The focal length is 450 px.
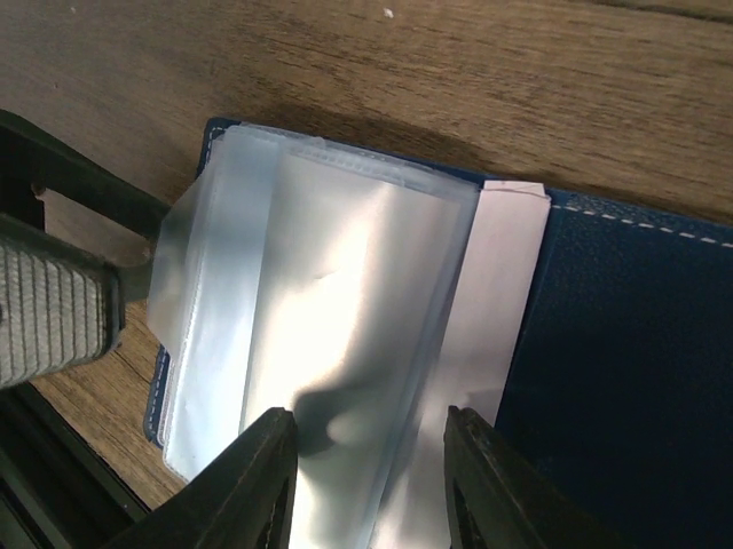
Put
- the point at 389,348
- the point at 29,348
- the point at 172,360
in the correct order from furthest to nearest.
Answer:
1. the point at 172,360
2. the point at 389,348
3. the point at 29,348

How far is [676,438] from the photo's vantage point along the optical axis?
0.08m

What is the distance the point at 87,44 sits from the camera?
163 mm

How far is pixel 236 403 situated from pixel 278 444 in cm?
3.3

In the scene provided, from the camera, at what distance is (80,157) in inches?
4.78

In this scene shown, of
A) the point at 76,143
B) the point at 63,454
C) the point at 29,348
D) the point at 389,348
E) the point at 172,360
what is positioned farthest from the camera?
the point at 63,454

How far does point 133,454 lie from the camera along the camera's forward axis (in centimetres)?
15.9

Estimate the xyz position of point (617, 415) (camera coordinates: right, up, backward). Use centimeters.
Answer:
(4.6, -2.6, -8.1)

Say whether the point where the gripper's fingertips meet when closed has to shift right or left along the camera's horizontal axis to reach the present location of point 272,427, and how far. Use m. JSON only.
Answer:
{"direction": "left", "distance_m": 0.019}

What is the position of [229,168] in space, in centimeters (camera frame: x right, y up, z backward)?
(-3.2, 2.5, -10.5)

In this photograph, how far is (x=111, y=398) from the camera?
16.4 cm

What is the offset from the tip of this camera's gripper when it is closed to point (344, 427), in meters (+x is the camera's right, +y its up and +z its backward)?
(-0.006, 0.002, -0.001)

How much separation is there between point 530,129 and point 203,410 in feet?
0.34

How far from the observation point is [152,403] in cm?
15.0

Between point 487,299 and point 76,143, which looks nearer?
point 487,299

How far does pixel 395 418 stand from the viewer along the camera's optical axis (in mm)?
95

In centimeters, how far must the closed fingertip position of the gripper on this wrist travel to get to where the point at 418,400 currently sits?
1.2

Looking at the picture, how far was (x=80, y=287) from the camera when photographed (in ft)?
0.23

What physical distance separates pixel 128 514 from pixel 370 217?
0.16 m

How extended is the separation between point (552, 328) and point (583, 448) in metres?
0.02

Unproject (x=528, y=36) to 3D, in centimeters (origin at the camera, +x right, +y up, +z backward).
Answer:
(3.3, 4.8, -8.9)

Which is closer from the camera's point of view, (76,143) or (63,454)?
(76,143)

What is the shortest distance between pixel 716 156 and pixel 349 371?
0.08 m

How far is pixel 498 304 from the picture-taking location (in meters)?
0.09

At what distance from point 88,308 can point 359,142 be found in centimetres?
6.8

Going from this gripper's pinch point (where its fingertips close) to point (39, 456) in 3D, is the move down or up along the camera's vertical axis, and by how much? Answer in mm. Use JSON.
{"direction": "down", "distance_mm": 48}

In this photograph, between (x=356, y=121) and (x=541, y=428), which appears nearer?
(x=541, y=428)
